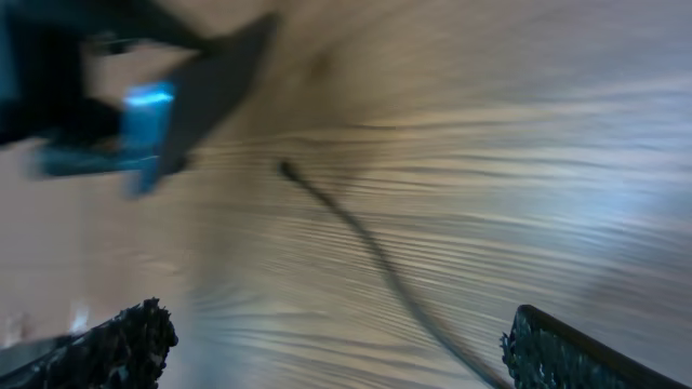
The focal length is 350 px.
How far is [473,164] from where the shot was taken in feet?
0.74

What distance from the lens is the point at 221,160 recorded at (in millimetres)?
423

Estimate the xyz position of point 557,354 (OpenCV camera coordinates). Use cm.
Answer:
(4.6, 3.5, 7.5)

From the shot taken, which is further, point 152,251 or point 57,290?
point 57,290

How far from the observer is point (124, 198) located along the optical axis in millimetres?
632

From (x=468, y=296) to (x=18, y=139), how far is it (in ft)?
0.90

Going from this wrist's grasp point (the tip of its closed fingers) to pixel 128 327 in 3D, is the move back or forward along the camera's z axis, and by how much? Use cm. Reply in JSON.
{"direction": "back", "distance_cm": 1.8}

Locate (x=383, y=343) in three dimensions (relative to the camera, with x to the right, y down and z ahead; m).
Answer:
(0.030, 0.112, 0.261)

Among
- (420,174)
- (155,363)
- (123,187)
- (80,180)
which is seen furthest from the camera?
(80,180)

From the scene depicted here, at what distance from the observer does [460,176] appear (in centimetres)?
23.1

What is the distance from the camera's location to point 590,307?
0.18 metres

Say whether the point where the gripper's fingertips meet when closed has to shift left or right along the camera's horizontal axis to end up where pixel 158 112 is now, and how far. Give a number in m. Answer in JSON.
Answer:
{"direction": "left", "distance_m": 0.080}

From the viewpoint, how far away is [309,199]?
1.053ft

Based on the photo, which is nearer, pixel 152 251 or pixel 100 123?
pixel 100 123

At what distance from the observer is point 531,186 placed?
202 mm

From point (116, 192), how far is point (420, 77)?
0.64 meters

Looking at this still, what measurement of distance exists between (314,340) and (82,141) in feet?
0.75

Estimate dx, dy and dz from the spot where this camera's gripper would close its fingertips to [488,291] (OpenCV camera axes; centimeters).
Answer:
(9.0, 2.6, 12.0)

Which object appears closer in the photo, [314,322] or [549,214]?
[549,214]

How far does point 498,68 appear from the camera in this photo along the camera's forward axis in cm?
21.8

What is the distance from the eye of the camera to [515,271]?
20.5 cm

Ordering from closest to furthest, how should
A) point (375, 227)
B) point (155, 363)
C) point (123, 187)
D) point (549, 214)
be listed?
point (155, 363) → point (549, 214) → point (375, 227) → point (123, 187)

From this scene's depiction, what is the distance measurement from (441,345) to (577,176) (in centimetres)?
13.3

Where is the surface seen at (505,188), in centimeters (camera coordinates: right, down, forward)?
(9.9, -0.3, 21.2)

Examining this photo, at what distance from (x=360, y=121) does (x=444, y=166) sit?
0.08 m

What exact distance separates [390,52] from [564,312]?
0.690ft

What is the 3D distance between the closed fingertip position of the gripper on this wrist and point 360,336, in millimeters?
197
